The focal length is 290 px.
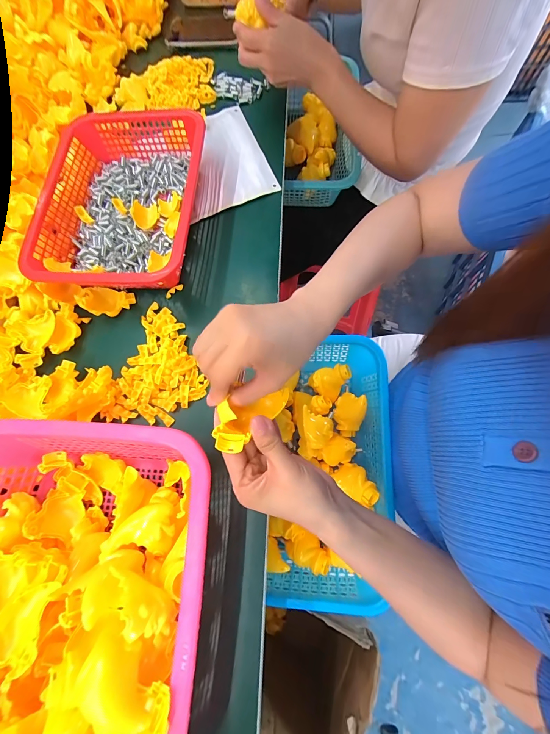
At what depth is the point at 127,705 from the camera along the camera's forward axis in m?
0.207

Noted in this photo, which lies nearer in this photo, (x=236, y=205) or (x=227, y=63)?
(x=236, y=205)

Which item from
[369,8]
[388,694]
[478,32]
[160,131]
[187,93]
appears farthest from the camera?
[388,694]

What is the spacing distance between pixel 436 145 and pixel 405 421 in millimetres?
382

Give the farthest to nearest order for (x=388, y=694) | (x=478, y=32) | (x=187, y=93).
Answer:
(x=388, y=694)
(x=187, y=93)
(x=478, y=32)

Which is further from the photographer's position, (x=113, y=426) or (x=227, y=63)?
(x=227, y=63)

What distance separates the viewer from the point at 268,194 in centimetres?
44.3

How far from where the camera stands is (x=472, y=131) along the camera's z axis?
45.6 centimetres

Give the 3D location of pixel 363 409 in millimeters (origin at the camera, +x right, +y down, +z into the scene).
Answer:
(129, 62, 424)

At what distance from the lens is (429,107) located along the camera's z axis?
349 mm

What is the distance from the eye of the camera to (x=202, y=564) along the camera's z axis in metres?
0.241

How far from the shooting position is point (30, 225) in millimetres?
378

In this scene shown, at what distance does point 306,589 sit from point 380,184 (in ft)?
2.254

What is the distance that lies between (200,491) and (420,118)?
508 mm

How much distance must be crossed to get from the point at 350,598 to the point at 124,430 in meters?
0.353

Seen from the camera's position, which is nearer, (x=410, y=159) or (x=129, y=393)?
(x=129, y=393)

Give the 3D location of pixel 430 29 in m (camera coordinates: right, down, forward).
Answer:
(0.163, -0.355, 0.297)

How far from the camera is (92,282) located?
35.5cm

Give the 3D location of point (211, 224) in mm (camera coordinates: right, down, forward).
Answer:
(-99, -222, 443)

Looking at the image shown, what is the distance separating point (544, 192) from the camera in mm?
203

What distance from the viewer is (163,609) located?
0.237 metres

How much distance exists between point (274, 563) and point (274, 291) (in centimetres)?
38.4

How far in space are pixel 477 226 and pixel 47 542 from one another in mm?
519
